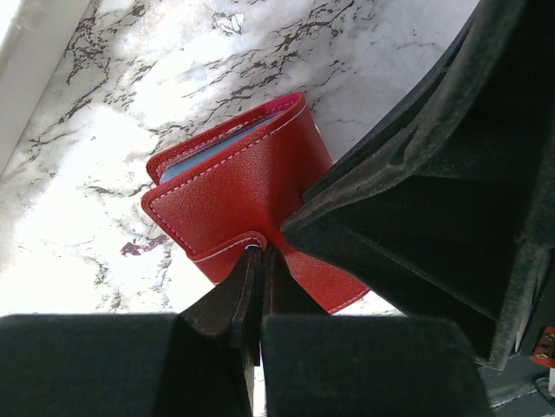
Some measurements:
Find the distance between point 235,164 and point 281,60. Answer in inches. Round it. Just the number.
2
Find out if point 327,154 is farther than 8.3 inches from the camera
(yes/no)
No
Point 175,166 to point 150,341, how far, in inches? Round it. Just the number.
4
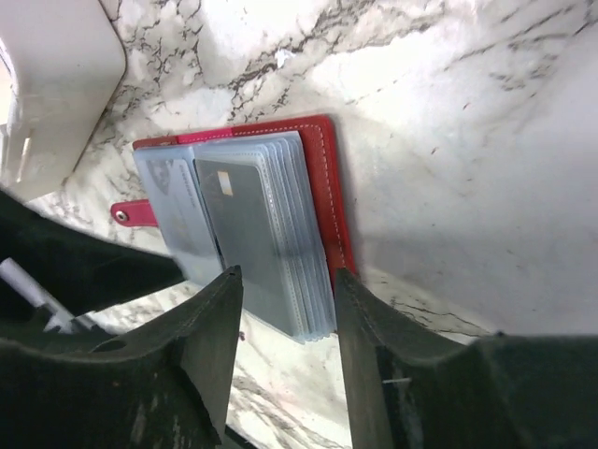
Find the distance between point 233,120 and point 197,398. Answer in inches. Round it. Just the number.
5
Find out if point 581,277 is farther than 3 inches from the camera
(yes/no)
Yes
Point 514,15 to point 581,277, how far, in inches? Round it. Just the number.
3
